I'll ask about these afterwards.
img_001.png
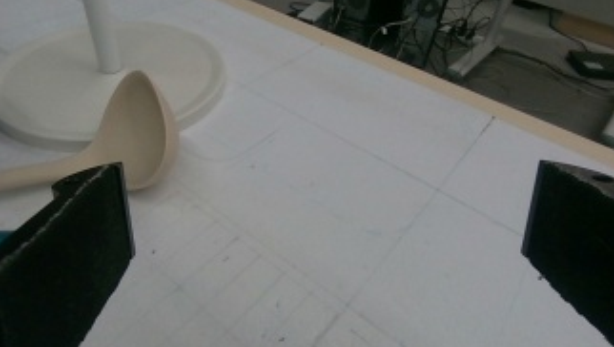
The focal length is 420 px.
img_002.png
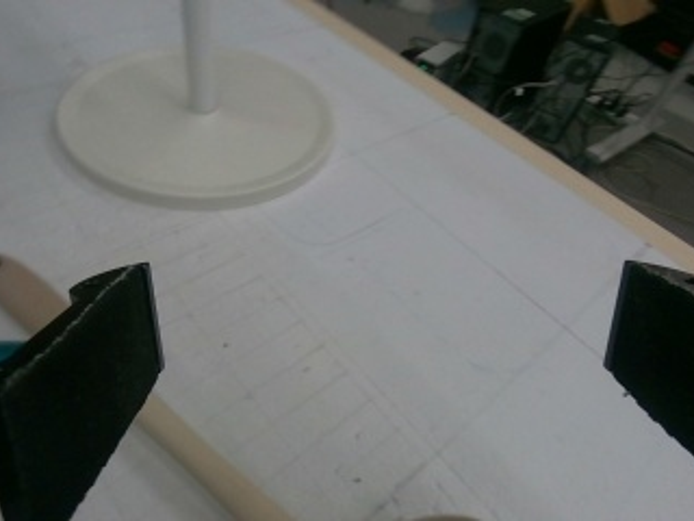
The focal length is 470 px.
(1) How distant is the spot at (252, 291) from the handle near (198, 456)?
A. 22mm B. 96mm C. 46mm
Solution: B
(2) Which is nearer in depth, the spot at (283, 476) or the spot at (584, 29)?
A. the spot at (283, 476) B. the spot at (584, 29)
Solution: A
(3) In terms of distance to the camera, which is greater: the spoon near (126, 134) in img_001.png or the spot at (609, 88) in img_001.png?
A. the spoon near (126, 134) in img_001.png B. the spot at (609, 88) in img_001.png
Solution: B
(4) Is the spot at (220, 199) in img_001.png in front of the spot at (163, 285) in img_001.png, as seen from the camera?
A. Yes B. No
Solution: B
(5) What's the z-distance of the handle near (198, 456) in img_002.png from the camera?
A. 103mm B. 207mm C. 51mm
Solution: B
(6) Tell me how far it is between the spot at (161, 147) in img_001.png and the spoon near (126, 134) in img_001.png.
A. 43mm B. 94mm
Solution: A
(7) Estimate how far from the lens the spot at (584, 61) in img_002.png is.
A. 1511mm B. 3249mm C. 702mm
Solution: A
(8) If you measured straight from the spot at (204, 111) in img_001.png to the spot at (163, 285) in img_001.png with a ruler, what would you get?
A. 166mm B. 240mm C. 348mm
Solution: A
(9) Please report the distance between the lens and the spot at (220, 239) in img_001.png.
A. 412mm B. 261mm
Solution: B
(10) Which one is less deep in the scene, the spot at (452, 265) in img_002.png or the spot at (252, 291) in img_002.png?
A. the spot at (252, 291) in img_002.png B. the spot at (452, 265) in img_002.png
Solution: A
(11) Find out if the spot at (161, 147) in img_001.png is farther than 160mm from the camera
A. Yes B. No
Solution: A
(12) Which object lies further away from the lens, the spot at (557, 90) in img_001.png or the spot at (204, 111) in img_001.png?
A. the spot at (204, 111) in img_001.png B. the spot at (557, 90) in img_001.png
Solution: B
